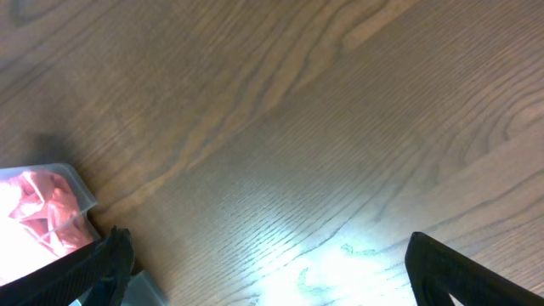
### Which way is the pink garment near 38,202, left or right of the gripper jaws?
Left

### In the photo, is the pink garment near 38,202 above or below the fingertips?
Above

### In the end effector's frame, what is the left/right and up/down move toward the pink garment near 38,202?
Left: 23.7 cm; down: 9.2 cm

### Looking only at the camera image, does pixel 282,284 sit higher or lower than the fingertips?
Lower

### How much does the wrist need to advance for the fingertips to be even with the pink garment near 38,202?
Around 15.9 cm

